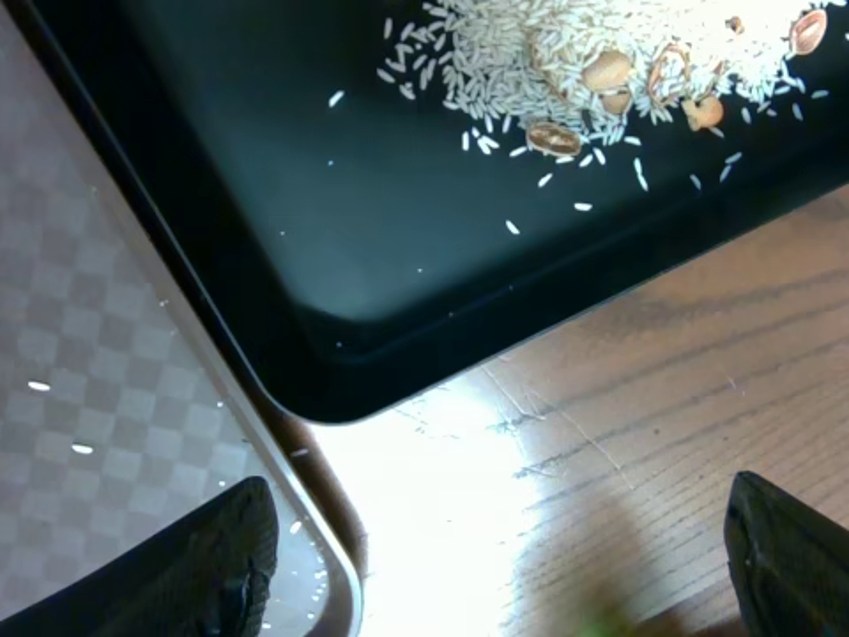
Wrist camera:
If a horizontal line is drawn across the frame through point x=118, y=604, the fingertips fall above it.
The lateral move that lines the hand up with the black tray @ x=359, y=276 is 5.0 centimeters left.
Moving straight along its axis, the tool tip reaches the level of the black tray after 13.0 centimeters.
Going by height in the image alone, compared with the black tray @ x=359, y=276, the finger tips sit lower.
